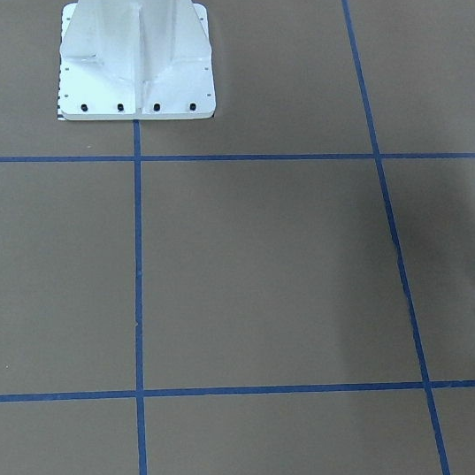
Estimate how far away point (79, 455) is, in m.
0.799
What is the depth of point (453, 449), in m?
0.819
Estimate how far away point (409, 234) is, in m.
0.967
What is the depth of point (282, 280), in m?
0.920
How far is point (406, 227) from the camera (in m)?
0.970
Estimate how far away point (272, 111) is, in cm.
106.0
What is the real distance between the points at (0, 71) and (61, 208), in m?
0.304
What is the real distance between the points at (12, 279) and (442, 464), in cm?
65.2
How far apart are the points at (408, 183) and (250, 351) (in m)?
0.409
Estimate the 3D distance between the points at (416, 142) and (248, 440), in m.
0.598
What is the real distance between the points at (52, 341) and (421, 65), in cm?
83.4
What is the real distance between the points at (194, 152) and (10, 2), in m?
0.474
